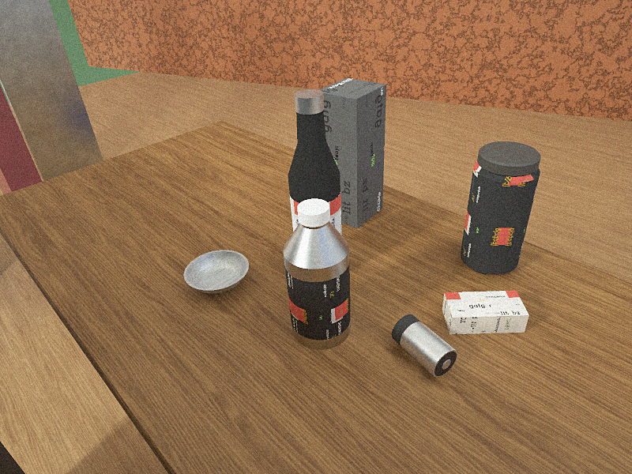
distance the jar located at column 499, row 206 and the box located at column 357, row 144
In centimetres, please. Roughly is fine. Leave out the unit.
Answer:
20
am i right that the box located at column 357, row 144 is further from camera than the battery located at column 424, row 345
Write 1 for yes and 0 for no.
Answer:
1
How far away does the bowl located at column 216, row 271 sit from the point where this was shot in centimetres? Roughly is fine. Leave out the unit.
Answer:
61
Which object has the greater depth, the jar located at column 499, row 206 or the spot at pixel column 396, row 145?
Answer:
spot at pixel column 396, row 145
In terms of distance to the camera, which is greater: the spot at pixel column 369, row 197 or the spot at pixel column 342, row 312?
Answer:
spot at pixel column 369, row 197
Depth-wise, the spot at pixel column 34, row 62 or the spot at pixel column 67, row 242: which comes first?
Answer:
spot at pixel column 67, row 242
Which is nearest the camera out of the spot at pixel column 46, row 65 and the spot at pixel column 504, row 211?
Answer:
spot at pixel column 504, row 211
